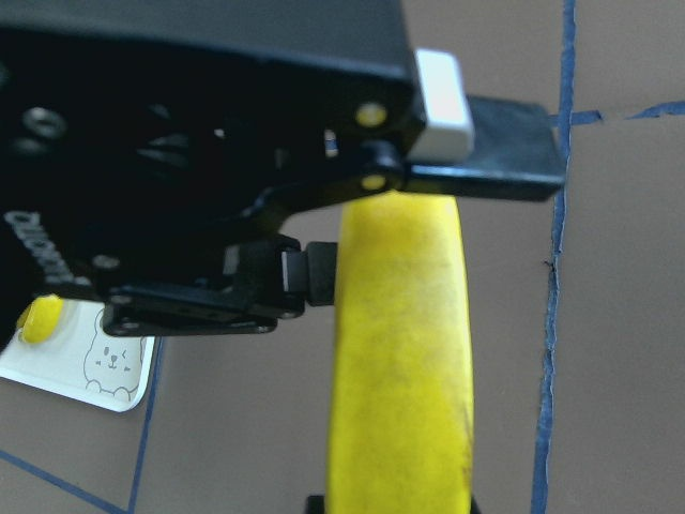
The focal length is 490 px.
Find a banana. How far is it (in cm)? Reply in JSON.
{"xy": [401, 364], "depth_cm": 12.3}
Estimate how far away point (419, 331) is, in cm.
12.5
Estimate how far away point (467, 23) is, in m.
0.430
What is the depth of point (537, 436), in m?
0.337
